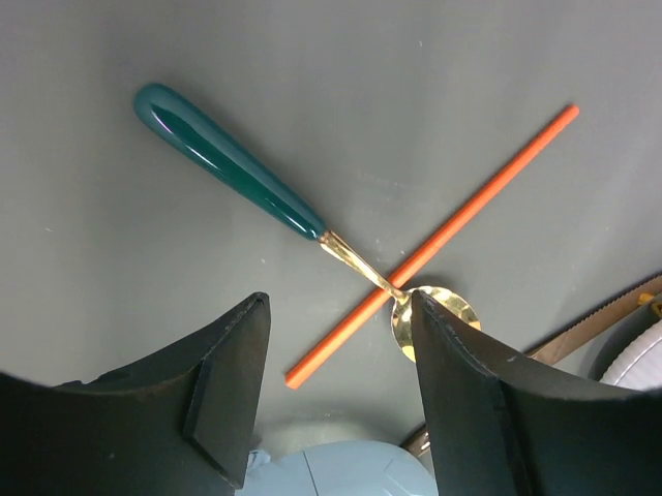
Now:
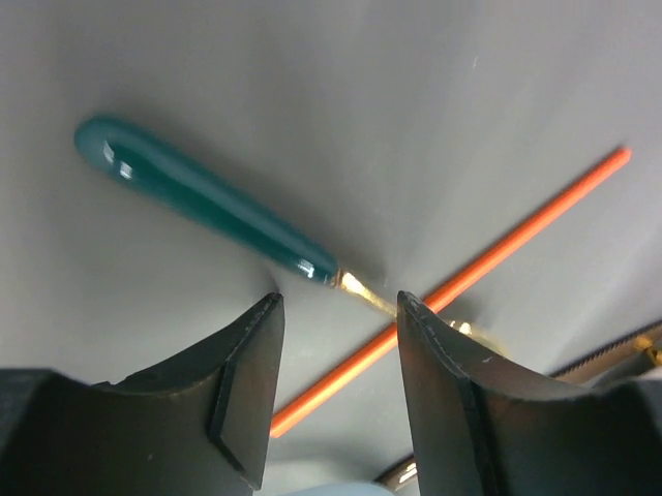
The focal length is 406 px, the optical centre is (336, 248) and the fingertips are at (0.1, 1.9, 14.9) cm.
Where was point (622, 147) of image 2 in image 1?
[571, 104]
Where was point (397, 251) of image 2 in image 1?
[376, 211]
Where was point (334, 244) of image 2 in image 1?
[321, 206]
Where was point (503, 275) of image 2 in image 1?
[472, 234]
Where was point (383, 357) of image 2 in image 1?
[375, 313]
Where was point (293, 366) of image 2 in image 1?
[302, 321]
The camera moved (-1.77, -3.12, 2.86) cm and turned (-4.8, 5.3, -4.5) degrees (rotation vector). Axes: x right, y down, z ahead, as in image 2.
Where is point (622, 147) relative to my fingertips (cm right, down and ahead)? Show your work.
In image 1: (571, 104)
Lens distortion: small
With the camera's turn undone = (571, 104) rotated by (4.8, -5.3, 4.5) degrees = (541, 90)
Disparity in x = 541 - 622 = -81 px
Pixels from centre = 541 - 336 = 205 px
Depth = (focal length · move right - pixels from centre · move ahead) / disparity = (406 · (-1.77) - 205 · 2.86) / (-81) = (-718.62 - 586.3) / (-81) = -1304.92 / (-81) = 16.1 cm
Right of the camera ≈ 11.6 cm
Down from the camera ≈ -4.1 cm
From the fingertips = (right, down, depth) - fingertips = (11.6, -4.1, 16.1) - (0.1, 1.9, 14.9) = (11.5, -6.0, 1.2) cm
Between the fingers? no
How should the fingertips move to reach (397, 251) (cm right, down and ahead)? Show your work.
In image 1: (376, 211)
Lens distortion: small
With the camera's turn undone = (376, 211) rotated by (4.8, -5.3, 4.5) degrees = (343, 178)
Disparity in y = 178 - 251 = -73 px
Pixels from centre = 178 - 248 = -70 px
Depth = (focal length · move down - pixels from centre · move ahead) / disparity = (406 · (-3.12) - (-70) · 2.86) / (-73) = (-1266.72 - (-200.2)) / (-73) = -1066.52 / (-73) = 14.6 cm
Right of the camera = (x - centre x) · depth / focal length = (397 - 336) · 14.6 / 406 = 2.2 cm
Down from the camera = (y - centre y) · depth / focal length = (251 - 248) · 14.6 / 406 = 0.1 cm
From the fingertips = (right, down, depth) - fingertips = (2.2, 0.1, 14.6) - (0.1, 1.9, 14.9) = (2.1, -1.8, -0.3) cm
Between the fingers? maybe
